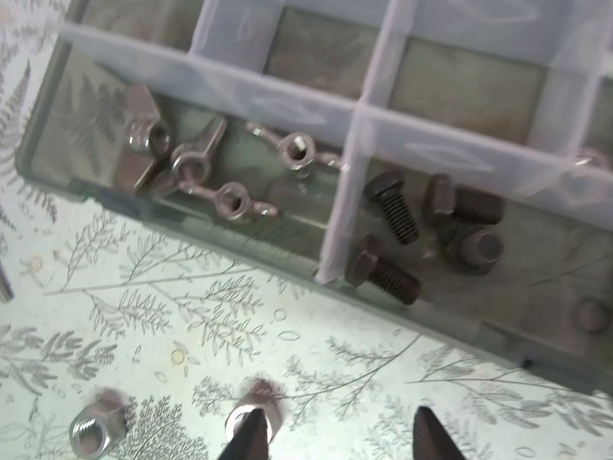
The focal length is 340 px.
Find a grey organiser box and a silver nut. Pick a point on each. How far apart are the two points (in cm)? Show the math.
Grey organiser box: pixel (491, 59), depth ≈ 17.6 cm
Silver nut: pixel (96, 434), depth ≈ 18.5 cm
Difference in the image plane ≈ 27.8 cm
Depth difference = 18.5 - 17.6 = 0.9 cm
Straight-line distance = √(difference in the image plane² + depth difference²) = √(27.8² + 0.9²) = 27.8 cm
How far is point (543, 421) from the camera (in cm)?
16.1
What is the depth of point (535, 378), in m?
0.16
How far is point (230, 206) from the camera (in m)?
0.18
